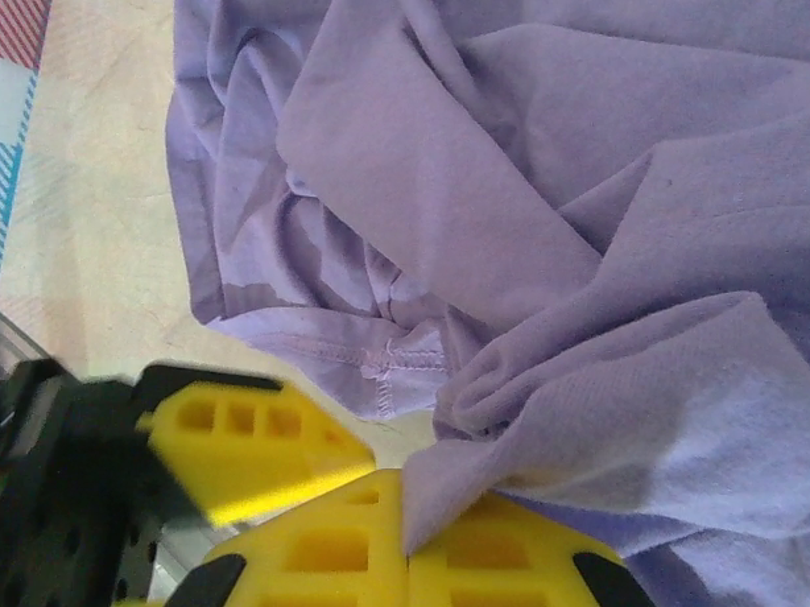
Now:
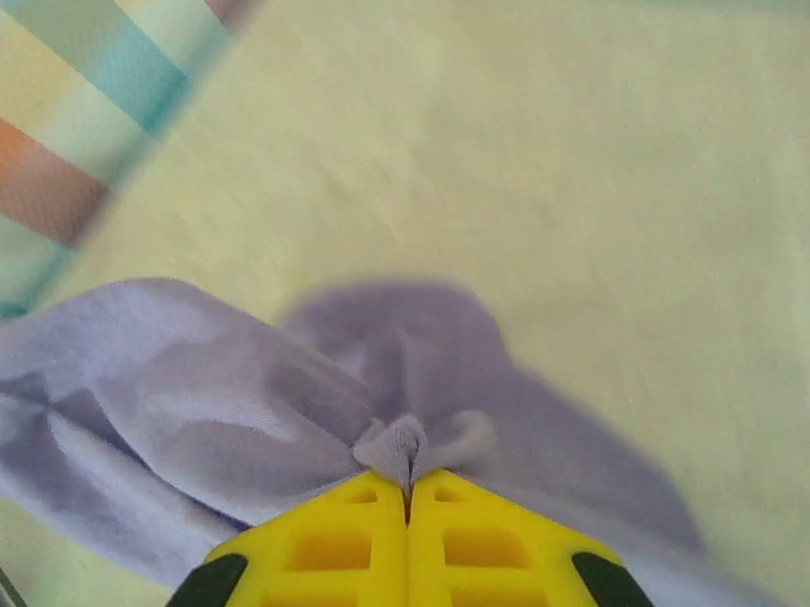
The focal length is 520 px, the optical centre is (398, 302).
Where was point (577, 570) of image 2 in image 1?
on the gripper
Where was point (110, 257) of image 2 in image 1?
[65, 44]
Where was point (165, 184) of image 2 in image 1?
out of view
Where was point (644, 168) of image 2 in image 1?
out of view
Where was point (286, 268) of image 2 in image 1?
out of view
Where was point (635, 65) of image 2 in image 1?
out of view
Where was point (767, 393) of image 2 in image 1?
out of view
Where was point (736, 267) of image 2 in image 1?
out of view
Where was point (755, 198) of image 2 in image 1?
out of view
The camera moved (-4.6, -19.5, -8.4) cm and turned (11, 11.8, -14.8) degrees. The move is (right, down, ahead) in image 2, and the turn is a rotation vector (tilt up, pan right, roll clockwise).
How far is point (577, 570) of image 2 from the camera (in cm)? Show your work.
Match in image 1: it moves with the camera, so can't triangulate
Depth by eye ~ 6.0 cm
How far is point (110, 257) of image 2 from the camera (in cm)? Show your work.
Match in image 1: (65, 44)
Lens distortion: small
Without the rotation = (65, 44) rotated by (-11, -11.8, 14.8) degrees = (8, 38)
Shift in y = 38 - 257 = -219 px
Pixels from centre = 38 - 302 = -264 px
Depth = (focal length * move down - pixels from centre * move ahead) / shift = (520 * (-19.5) - (-264) * (-8.4)) / (-219) = (-10140 - 2217.6) / (-219) = -12357.6 / (-219) = 56.4 cm
